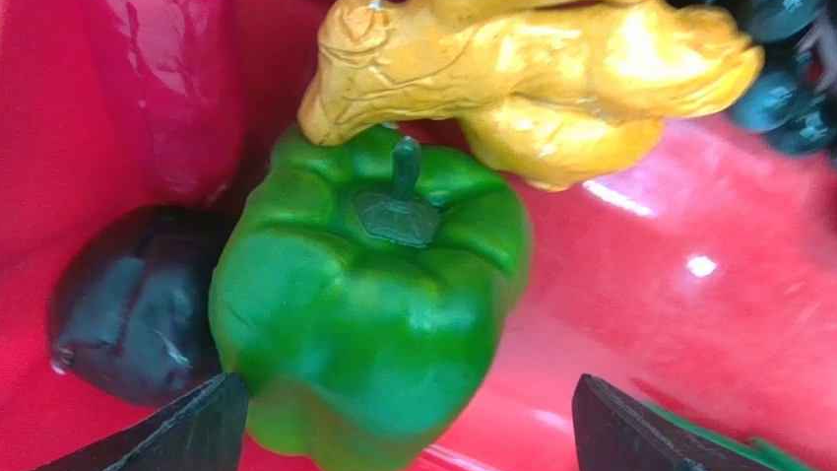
[request] Okay, and how long is the green pepper?
A. 0.041 m
B. 0.088 m
C. 0.395 m
D. 0.186 m
[reply] B. 0.088 m
[request] the green pepper how wide
A. 0.062 m
B. 0.034 m
C. 0.019 m
[reply] A. 0.062 m
[request] What's the distance between the red tray at (692, 325) and the green pepper at (367, 309)?
A. 0.200 m
B. 0.119 m
[reply] B. 0.119 m
